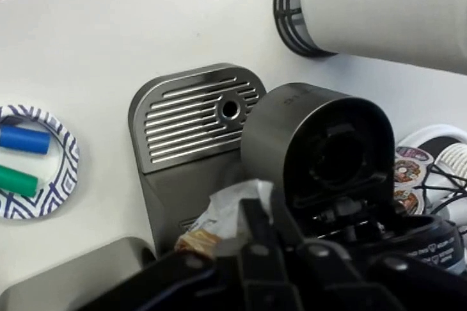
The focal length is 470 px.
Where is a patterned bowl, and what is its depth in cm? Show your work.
Pixel: (16, 160)
Edges: (15, 218), (20, 105)
Size in pixels = sqrt((20 - 15)^2 + (218 - 105)^2) = 113 px
Real size: about 15.3 cm
Depth = focal length * real size / size in pixels = 470 * 15.3 / 113 = 63.6 cm
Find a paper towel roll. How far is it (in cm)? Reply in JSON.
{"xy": [395, 10], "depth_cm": 47.1}
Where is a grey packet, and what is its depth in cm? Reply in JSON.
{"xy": [229, 207], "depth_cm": 17.0}
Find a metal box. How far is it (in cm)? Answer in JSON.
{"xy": [69, 292], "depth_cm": 62.8}
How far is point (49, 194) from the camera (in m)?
0.640
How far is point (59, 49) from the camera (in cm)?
60.5
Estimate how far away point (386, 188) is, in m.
0.460
